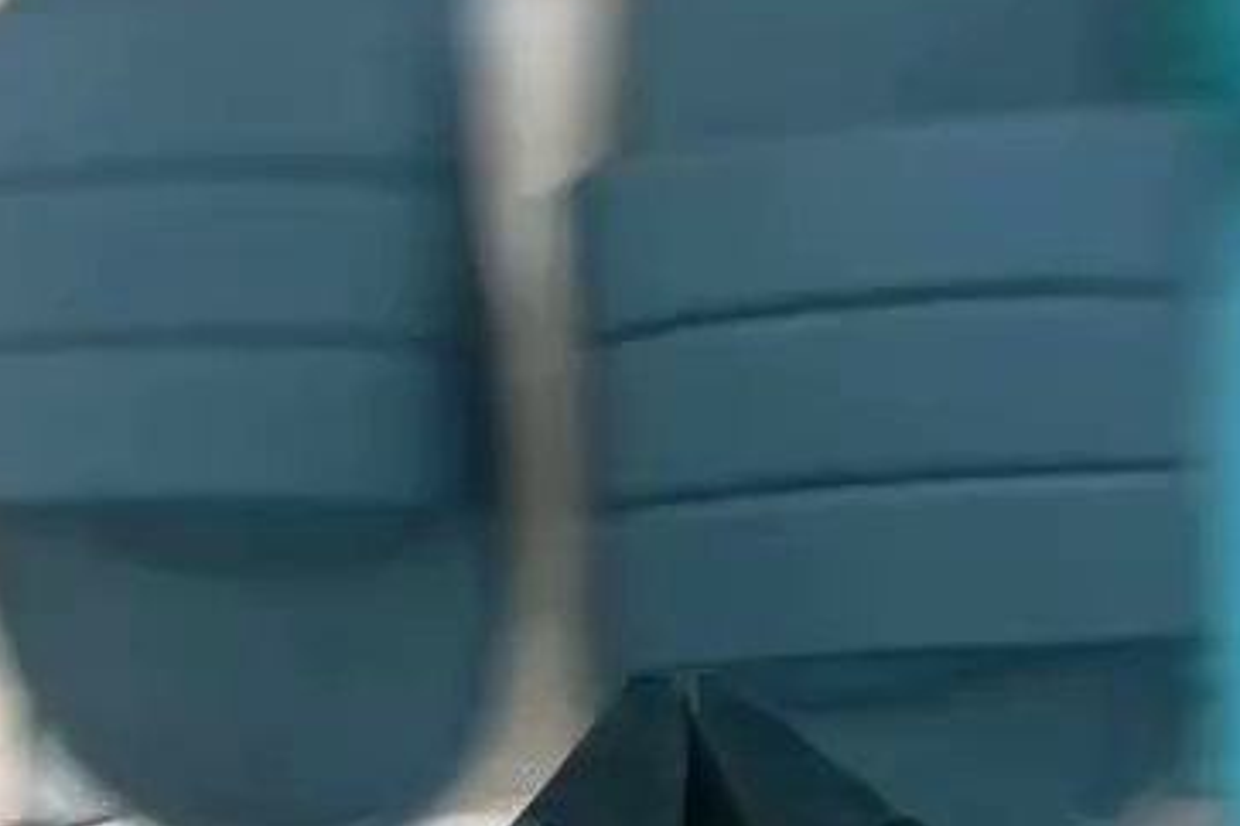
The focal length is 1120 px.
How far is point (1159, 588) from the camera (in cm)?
13.8
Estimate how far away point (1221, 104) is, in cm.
14.8
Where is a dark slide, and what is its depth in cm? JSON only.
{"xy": [896, 192], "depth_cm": 13.4}
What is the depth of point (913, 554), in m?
0.136
